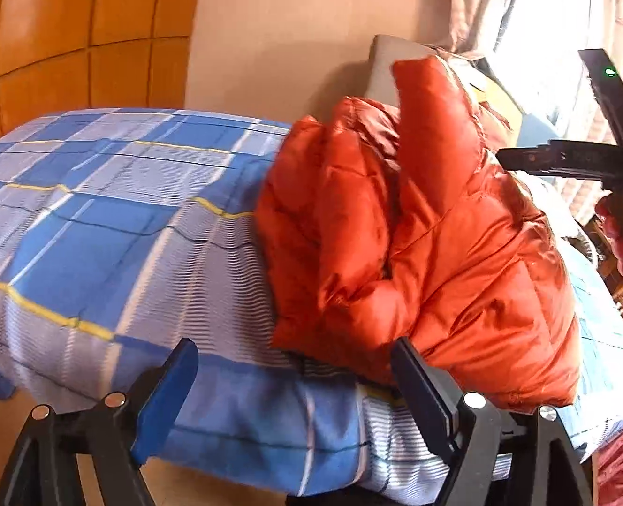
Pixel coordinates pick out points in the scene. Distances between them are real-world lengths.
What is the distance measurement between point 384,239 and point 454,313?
54 millimetres

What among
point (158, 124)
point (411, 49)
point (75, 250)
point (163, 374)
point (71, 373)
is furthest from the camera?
point (411, 49)

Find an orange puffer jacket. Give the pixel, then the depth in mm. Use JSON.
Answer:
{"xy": [424, 254], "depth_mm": 145}

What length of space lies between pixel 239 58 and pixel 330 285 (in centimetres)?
147.1

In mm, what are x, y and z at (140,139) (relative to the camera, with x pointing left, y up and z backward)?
(251, 175, -355)

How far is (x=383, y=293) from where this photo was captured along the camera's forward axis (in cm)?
13.6

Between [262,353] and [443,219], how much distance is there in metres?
0.131

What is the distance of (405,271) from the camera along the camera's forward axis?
144 mm

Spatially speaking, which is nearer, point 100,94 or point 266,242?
point 266,242

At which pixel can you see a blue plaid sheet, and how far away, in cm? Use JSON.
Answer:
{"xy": [95, 226], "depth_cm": 20.7}

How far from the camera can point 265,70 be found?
121.4cm

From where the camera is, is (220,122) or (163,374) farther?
(220,122)

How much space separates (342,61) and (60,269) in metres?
1.402

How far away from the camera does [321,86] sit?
49.04 inches

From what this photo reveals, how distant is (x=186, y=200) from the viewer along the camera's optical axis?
0.268m

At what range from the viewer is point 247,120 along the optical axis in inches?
19.24

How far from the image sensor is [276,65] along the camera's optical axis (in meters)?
1.197

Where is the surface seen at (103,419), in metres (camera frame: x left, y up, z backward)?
(0.056, -0.045, -0.054)

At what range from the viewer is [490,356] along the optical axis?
0.123m
